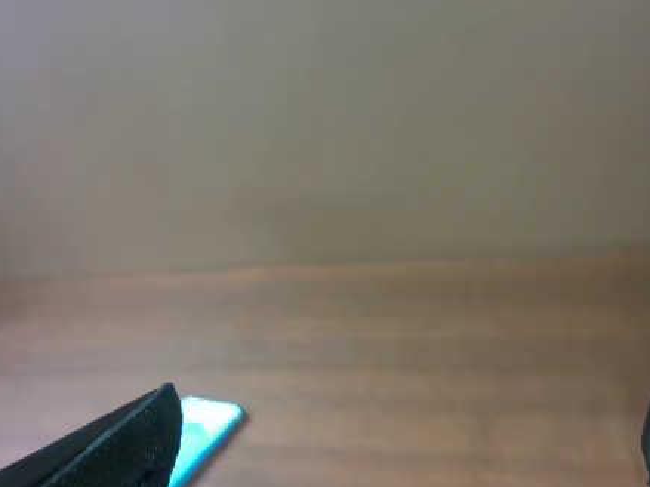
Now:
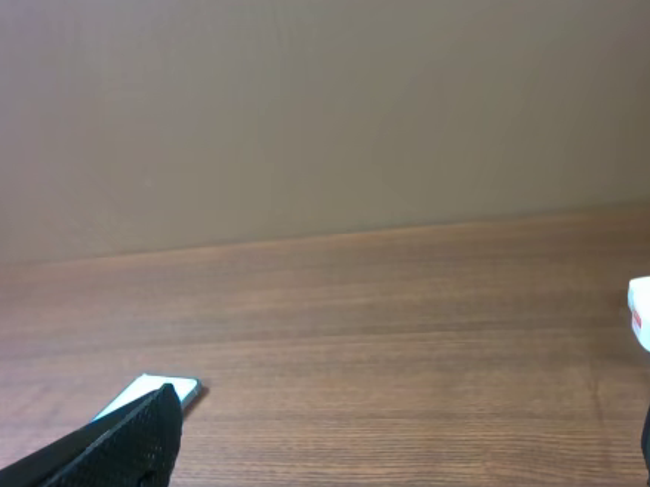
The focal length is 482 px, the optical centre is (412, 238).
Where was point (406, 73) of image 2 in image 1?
[450, 111]
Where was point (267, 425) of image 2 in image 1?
[307, 458]
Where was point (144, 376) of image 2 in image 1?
[189, 398]
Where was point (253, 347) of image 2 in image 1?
[294, 376]
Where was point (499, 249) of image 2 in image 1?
[537, 287]
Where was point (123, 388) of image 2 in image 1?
hidden
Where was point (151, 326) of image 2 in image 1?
[197, 348]
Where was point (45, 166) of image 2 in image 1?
[104, 188]
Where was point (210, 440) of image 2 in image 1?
[253, 469]
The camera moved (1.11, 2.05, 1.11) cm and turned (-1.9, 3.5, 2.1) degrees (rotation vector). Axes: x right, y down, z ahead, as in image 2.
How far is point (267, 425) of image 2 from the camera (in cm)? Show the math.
Match in image 1: (307, 458)
Lens distortion: small
With the camera's turn undone = (307, 458) rotated by (1.9, -3.5, -2.1) degrees = (285, 446)
Disparity in y = 446 - 425 = 21 px
Pixels from centre = 446 - 238 = 208 px
Depth = (focal length · move down - pixels from centre · move ahead) / disparity = (482 · 2.05 - 208 · 1.11) / 21 = (988.1 - 230.88) / 21 = 757.22 / 21 = 36.1 cm
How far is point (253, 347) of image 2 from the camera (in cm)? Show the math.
Match in image 1: (294, 376)
Lens distortion: small
With the camera's turn undone = (294, 376) rotated by (1.9, -3.5, -2.1) degrees = (268, 366)
Disparity in y = 366 - 347 = 19 px
Pixels from centre = 366 - 238 = 128 px
Depth = (focal length · move down - pixels from centre · move ahead) / disparity = (482 · 2.05 - 128 · 1.11) / 19 = (988.1 - 142.08) / 19 = 846.02 / 19 = 44.5 cm
